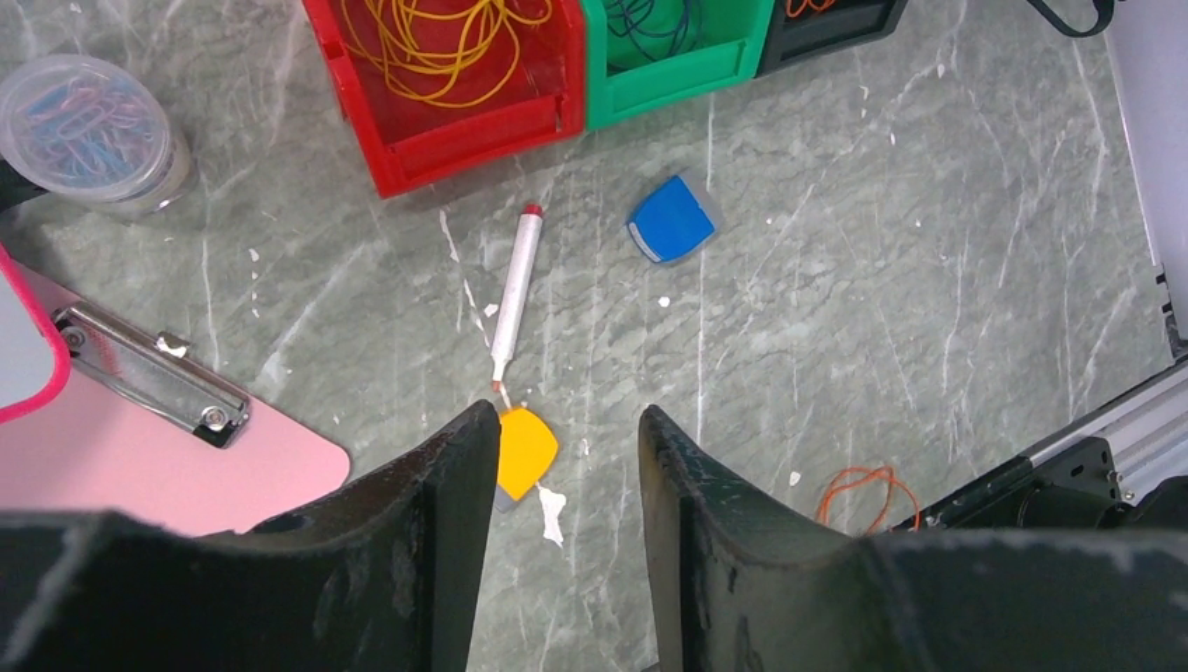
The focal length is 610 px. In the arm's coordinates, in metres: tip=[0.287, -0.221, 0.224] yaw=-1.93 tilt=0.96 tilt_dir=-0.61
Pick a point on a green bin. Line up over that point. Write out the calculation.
Green bin: pixel (632, 84)
Going straight down, the gripper lands at: (461, 377)
Error right in the image ≈ 0.085 m
Error up in the image ≈ 0.164 m
Image right, in the arm's axes = (cos(yaw), sin(yaw)) = (cos(-1.93), sin(-1.93)) = (-0.352, -0.936)
Image up, in the arm's axes = (-sin(yaw), cos(yaw)) = (0.936, -0.352)
Move = error right × image right + error up × image up = 0.085 × (-0.352, -0.936) + 0.164 × (0.936, -0.352) = (0.124, -0.137) m
Goal = tip + move = (0.287, -0.221) + (0.124, -0.137) = (0.411, -0.358) m
Length of the move = √(0.124² + (-0.137)²) = 0.185 m
Already lined up (within 0.02 m)? 0.185 ≥ 0.02, so no
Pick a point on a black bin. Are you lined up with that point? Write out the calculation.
Black bin: pixel (827, 34)
Going straight down, the gripper lands at: (461, 377)
Error right in the image ≈ 0.222 m
Error up in the image ≈ 0.222 m
Image right, in the arm's axes = (cos(yaw), sin(yaw)) = (cos(-1.93), sin(-1.93)) = (-0.352, -0.936)
Image up, in the arm's axes = (-sin(yaw), cos(yaw)) = (0.936, -0.352)
Move = error right × image right + error up × image up = 0.222 × (-0.352, -0.936) + 0.222 × (0.936, -0.352) = (0.130, -0.286) m
Goal = tip + move = (0.287, -0.221) + (0.130, -0.286) = (0.417, -0.507) m
Length of the move = √(0.130² + (-0.286)²) = 0.314 m
Lined up (within 0.02 m)? 0.314 ≥ 0.02, so no
